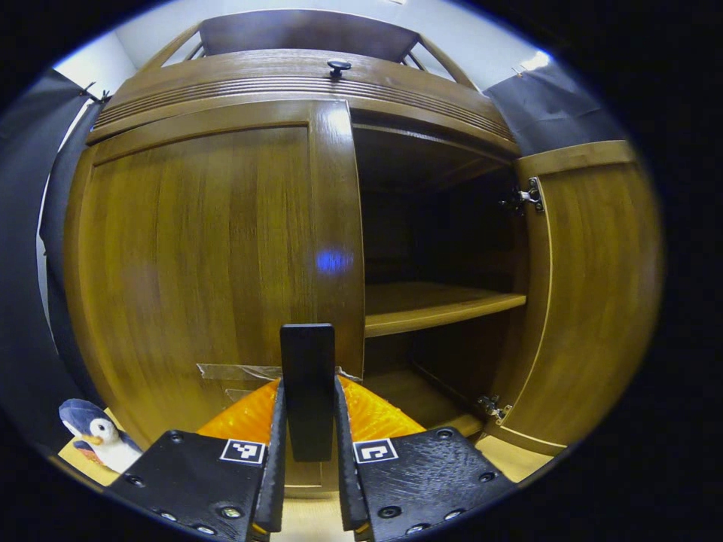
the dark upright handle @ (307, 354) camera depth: 0.13 metres
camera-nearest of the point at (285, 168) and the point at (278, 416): the point at (278, 416)
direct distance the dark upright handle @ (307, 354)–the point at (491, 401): 0.36 metres
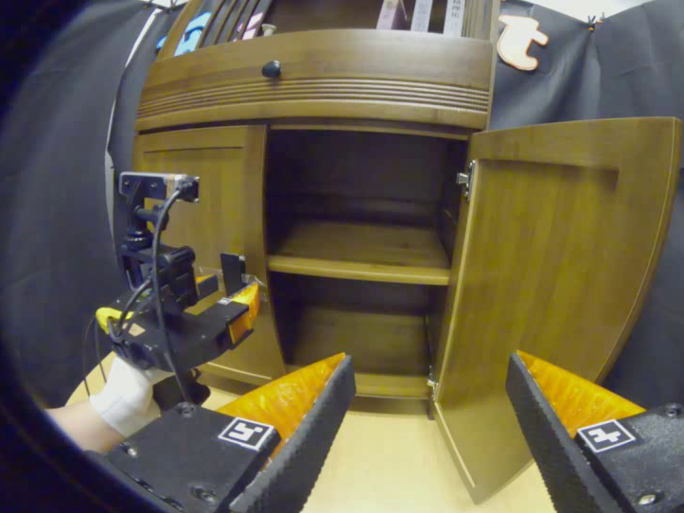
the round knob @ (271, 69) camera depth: 0.31 metres
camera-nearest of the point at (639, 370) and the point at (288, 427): the point at (288, 427)
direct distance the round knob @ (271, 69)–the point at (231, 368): 0.57 metres
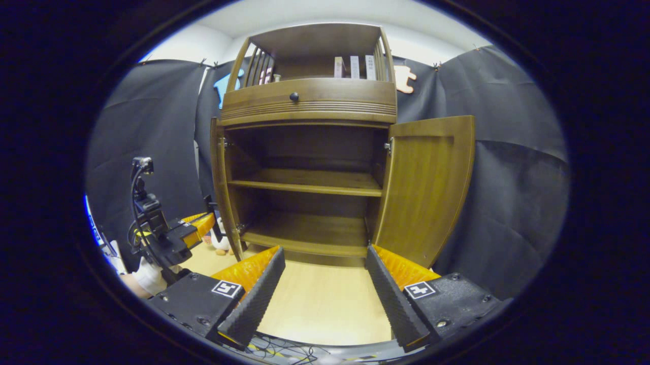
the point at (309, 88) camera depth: 0.38 metres
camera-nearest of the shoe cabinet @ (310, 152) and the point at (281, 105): the point at (281, 105)
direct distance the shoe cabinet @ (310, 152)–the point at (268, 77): 0.53 metres
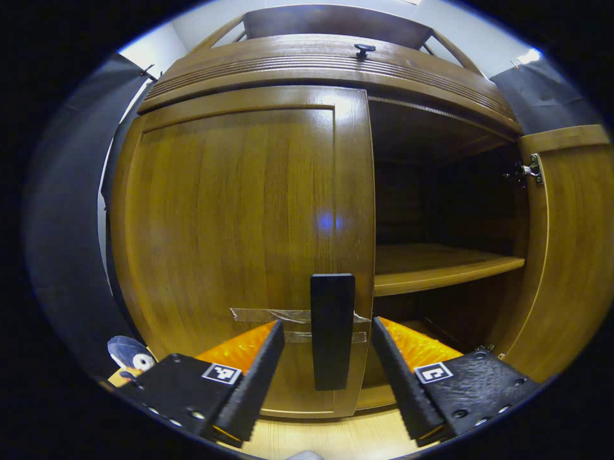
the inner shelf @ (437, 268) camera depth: 0.19 metres
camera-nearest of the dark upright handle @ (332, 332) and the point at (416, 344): the point at (416, 344)
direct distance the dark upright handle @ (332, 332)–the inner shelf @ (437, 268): 0.14 metres
